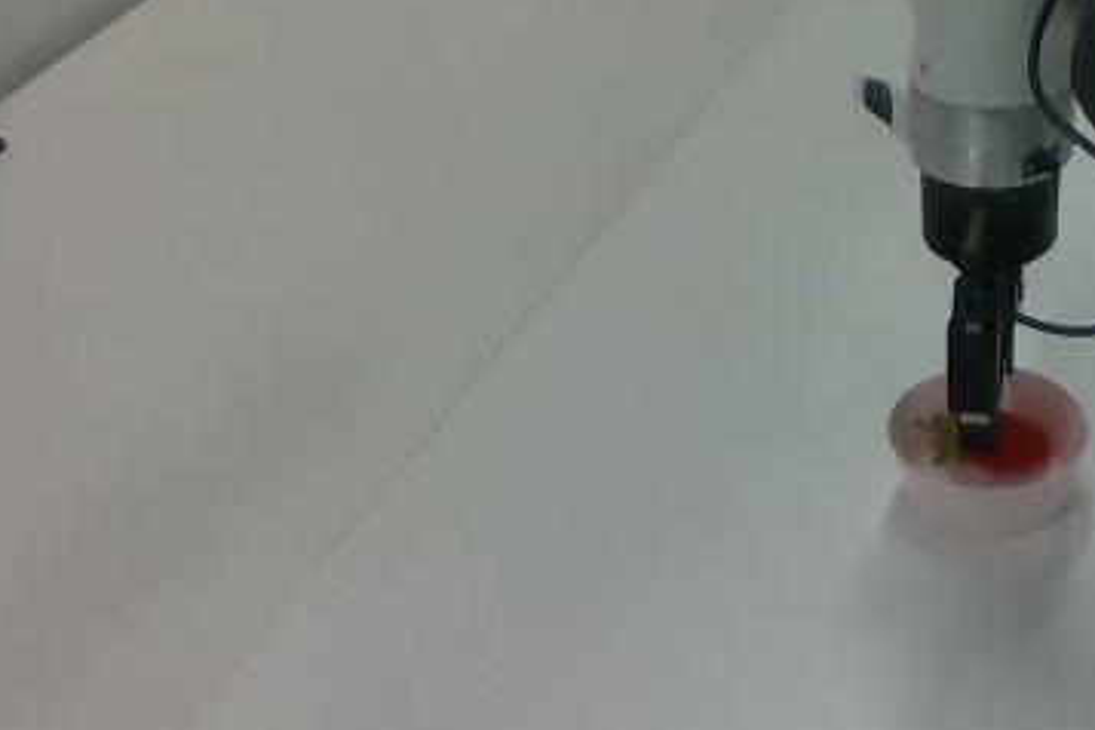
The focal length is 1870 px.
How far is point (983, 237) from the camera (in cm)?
97.6
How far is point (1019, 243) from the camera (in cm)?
98.0
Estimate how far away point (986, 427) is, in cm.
103.3
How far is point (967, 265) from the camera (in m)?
0.989
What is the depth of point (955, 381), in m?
0.996
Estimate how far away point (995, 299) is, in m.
0.996
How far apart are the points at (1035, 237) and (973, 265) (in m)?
0.035
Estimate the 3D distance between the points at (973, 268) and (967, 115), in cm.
9.5
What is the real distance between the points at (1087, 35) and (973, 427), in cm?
27.4
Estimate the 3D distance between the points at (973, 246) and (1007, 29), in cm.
13.0
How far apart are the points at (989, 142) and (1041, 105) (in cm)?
3.1
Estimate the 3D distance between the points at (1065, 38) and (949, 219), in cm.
11.5
